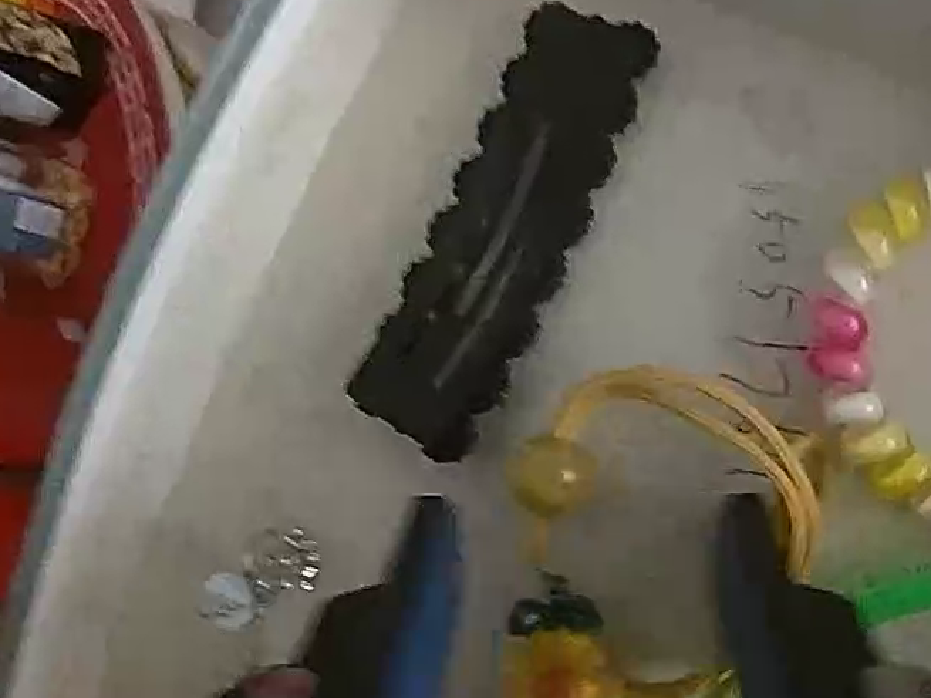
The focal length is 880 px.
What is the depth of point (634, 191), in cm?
14.5
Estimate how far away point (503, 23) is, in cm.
16.3
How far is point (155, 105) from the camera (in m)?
0.533
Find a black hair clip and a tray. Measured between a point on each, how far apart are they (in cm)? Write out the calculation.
Black hair clip: pixel (475, 292), depth: about 14.8 cm
Tray: pixel (830, 61), depth: about 13.2 cm
Difference in the image plane: about 6.8 cm
Depth difference = 14.8 - 13.2 = 1.6 cm
Total distance = sqrt(difference in the image plane^2 + depth difference^2) = sqrt(6.8^2 + 1.6^2) = 7.0 cm
